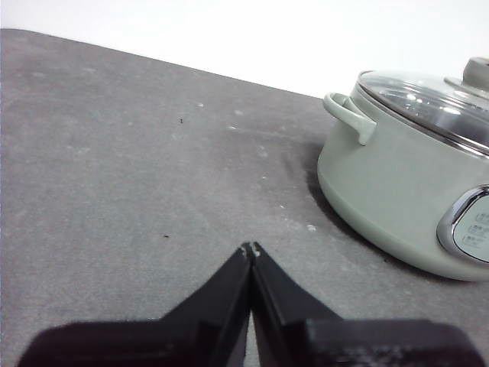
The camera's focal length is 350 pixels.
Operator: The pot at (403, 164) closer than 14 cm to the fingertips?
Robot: No.
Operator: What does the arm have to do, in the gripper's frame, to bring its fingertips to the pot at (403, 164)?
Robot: Right by 13.5 cm / down by 2.0 cm / forward by 18.0 cm.
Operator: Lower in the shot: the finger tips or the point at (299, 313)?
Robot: The point at (299, 313).
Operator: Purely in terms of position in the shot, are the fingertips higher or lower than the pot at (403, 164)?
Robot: Lower.
